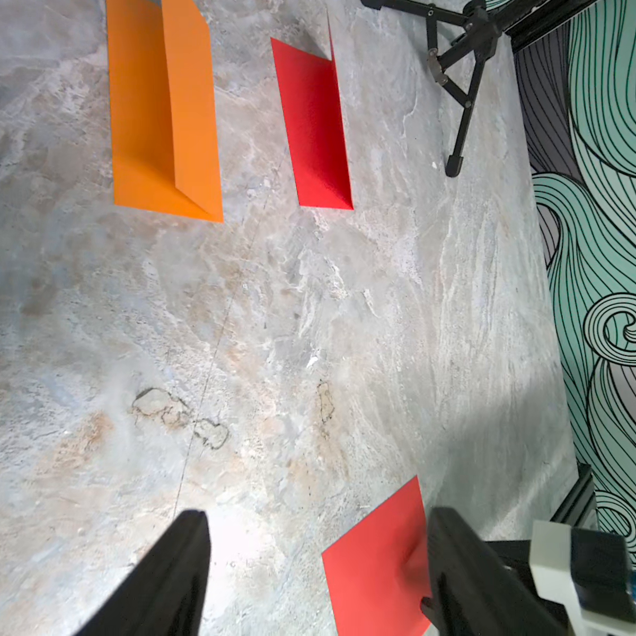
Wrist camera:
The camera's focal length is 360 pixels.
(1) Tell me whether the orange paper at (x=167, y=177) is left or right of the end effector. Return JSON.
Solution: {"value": "left"}
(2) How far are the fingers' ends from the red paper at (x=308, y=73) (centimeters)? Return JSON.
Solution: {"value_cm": 30.8}
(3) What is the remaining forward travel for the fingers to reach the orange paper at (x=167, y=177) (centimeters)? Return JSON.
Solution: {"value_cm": 15.8}
